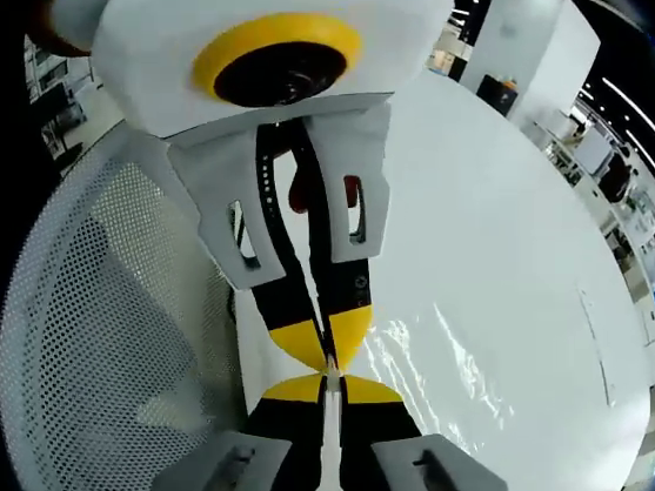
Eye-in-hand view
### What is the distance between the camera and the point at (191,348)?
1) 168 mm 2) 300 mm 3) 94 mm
1)

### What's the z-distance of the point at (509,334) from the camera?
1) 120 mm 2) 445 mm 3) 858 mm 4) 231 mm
4)

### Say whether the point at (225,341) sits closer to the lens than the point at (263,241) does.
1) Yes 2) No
2)

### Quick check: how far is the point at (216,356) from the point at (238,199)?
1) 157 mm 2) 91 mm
1)

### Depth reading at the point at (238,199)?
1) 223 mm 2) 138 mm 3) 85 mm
3)

